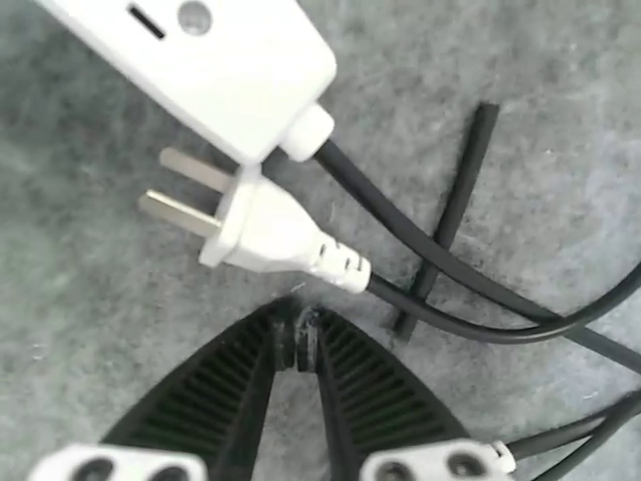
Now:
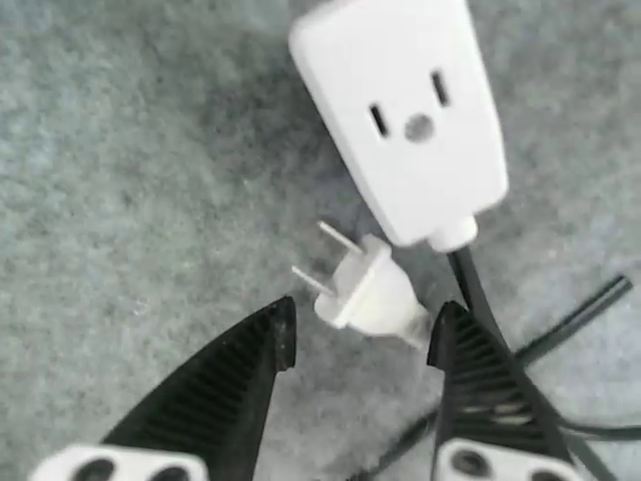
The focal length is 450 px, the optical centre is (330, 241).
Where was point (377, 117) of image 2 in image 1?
[141, 18]
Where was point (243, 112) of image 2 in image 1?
[48, 93]
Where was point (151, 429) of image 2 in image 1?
on the gripper
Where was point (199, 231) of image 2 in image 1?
[61, 241]
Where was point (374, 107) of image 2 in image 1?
[132, 8]
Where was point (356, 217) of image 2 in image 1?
[216, 164]
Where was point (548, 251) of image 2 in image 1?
[428, 125]
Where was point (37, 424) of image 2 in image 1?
out of view
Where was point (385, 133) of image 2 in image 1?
[162, 34]
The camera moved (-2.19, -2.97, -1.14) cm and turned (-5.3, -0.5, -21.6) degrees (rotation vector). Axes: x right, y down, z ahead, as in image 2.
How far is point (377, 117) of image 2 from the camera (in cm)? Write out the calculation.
Same point in image 1: (141, 18)
Lens distortion: small
Without the rotation = (141, 18) rotated by (5.3, 0.5, 21.6) degrees = (243, -93)
Parallax in y = -93 - 117 = -210 px
Pixels from centre = -93 - 241 = -334 px
Depth = (focal length * move down - pixels from centre * move ahead) / parallax = (450 * (-2.97) - (-334) * (-1.14)) / (-210) = (-1336.5 - 380.76) / (-210) = -1717.26 / (-210) = 8.2 cm
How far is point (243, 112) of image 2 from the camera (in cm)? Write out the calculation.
Same point in image 1: (48, 93)
Lens distortion: small
Without the rotation = (48, 93) rotated by (5.3, 0.5, 21.6) degrees = (126, -51)
Parallax in y = -51 - 112 = -163 px
Pixels from centre = -51 - 241 = -292 px
Depth = (focal length * move down - pixels from centre * move ahead) / parallax = (450 * (-2.97) - (-292) * (-1.14)) / (-163) = (-1336.5 - 332.88) / (-163) = -1669.38 / (-163) = 10.2 cm
